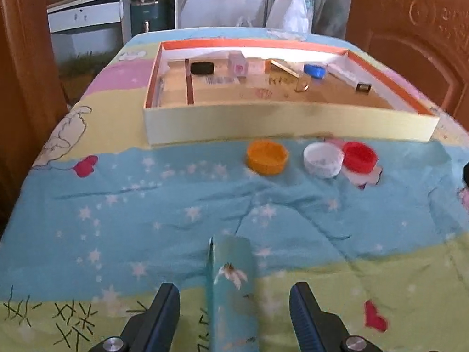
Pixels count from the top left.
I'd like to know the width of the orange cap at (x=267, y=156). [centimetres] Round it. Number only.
3
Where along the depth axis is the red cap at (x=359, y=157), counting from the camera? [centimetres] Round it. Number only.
22
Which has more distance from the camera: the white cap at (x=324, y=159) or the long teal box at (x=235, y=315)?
white cap
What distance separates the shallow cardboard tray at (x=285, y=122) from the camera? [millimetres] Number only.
222
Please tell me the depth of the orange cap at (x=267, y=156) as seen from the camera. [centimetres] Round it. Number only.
20
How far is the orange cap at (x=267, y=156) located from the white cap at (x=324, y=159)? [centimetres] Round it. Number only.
4
